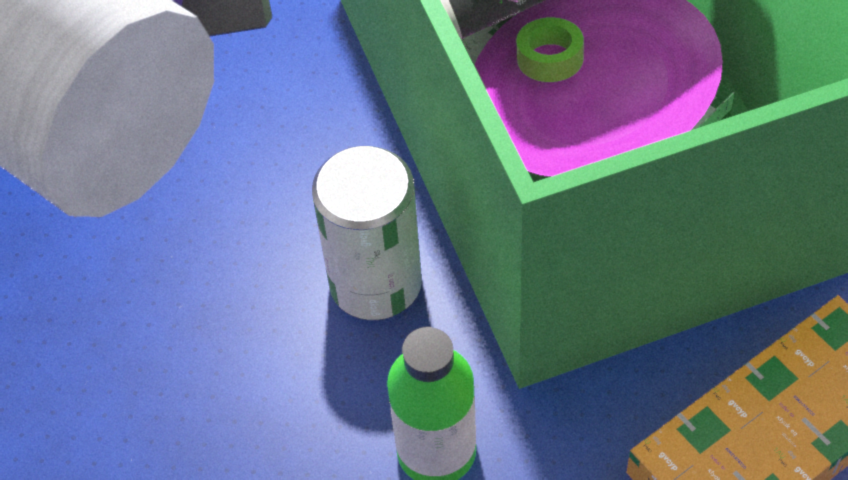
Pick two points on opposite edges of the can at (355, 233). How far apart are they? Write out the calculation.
Real size: about 6.4 cm
Endpoints: (320, 237), (417, 228)
Apparent size = sqrt((417 - 320)^2 + (237 - 228)^2) = 97 px
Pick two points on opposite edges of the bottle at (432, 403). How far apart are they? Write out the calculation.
Real size: about 5.1 cm
Endpoints: (390, 405), (474, 402)
Apparent size = sqrt((474 - 390)^2 + (405 - 402)^2) = 84 px
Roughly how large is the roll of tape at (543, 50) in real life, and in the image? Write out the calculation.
Real size: about 4.7 cm
Endpoints: (517, 50), (582, 50)
Apparent size = 582 - 517 = 65 px
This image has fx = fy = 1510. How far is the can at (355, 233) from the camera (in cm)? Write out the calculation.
Depth = focal length * real size / apparent size = 1510 * 6.4 / 97 = 99.6 cm
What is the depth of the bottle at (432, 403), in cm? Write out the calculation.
Depth = focal length * real size / apparent size = 1510 * 5.1 / 84 = 91.7 cm
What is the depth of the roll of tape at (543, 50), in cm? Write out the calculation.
Depth = focal length * real size / apparent size = 1510 * 4.7 / 65 = 109.2 cm
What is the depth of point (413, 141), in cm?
110.7
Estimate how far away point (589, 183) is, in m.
0.846
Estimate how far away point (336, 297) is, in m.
1.050
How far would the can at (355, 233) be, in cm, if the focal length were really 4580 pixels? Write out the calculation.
Depth = focal length * real size / apparent size = 4580 * 6.4 / 97 = 302.2 cm
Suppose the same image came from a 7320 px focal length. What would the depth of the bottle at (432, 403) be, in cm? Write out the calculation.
Depth = focal length * real size / apparent size = 7320 * 5.1 / 84 = 444.4 cm
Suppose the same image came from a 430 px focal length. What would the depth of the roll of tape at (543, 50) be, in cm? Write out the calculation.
Depth = focal length * real size / apparent size = 430 * 4.7 / 65 = 31.1 cm
